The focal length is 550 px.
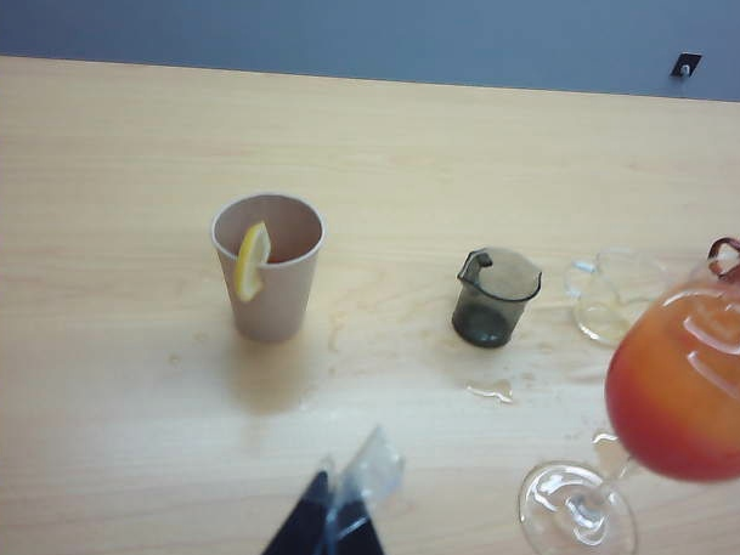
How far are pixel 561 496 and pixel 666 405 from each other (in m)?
0.17

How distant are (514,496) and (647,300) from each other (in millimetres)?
252

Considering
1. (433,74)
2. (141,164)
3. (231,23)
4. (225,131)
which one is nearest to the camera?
(141,164)

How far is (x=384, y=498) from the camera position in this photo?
0.34m

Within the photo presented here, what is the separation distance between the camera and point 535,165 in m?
0.65

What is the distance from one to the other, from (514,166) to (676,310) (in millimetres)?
444

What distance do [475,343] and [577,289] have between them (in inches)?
5.22

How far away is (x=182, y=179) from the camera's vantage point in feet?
1.78

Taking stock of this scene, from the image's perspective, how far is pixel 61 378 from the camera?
0.38m

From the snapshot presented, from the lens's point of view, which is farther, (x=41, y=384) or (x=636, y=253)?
(x=636, y=253)

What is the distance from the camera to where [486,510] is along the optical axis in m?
0.35

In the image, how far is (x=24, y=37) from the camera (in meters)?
1.33

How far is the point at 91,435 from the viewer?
350 mm

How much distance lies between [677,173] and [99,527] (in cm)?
70.2

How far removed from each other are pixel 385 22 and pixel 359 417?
1.46 meters

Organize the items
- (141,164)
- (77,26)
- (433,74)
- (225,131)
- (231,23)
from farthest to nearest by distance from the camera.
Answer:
(433,74), (231,23), (77,26), (225,131), (141,164)

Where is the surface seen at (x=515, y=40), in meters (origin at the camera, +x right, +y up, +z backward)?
(0.466, 0.757, -1.750)

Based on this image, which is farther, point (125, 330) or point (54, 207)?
point (54, 207)

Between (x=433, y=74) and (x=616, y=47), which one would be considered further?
(x=616, y=47)

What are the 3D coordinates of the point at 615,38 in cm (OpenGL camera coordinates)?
(83.6, 81.6, -185.8)

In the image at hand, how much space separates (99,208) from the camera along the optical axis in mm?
497

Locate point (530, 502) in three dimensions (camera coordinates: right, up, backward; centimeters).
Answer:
(10.3, -14.4, -35.3)

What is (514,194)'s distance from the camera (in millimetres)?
600
